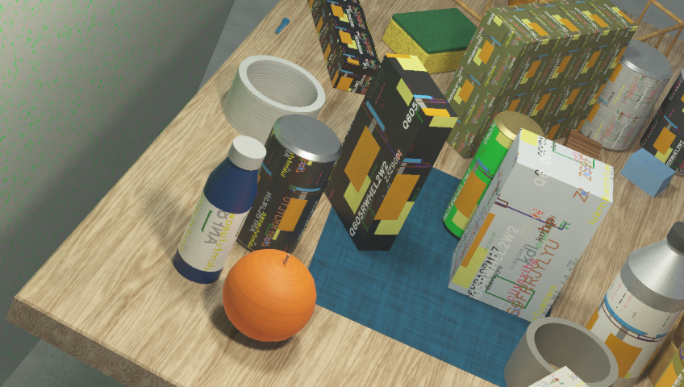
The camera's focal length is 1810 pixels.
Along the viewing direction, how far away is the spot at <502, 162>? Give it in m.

1.71 m

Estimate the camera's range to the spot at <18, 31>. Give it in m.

1.59 m

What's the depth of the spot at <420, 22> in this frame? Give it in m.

2.04 m

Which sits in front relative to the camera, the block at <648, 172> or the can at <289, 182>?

The can

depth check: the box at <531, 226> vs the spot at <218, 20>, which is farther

The spot at <218, 20>

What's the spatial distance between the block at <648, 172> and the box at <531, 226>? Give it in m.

0.37 m

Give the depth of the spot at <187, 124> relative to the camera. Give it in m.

1.77 m

